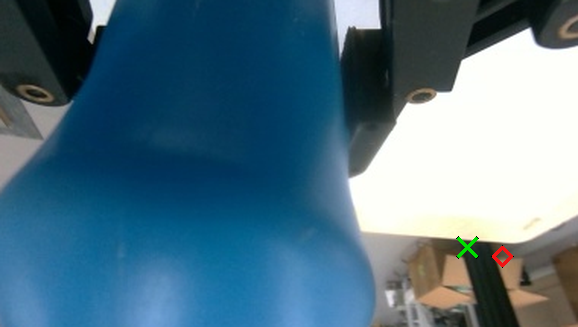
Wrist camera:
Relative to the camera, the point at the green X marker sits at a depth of 1.33 meters.
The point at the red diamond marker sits 2.35 meters from the camera.
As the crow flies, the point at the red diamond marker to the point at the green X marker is 1.34 meters.
